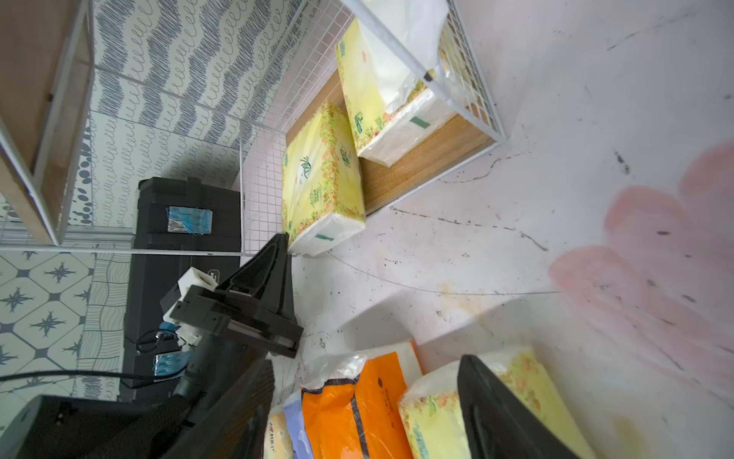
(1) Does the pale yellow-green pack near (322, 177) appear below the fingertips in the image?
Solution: no
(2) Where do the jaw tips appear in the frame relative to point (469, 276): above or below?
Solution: below
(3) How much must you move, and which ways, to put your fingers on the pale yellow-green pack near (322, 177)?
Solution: 2 inches left, 1 inch up, 7 inches forward
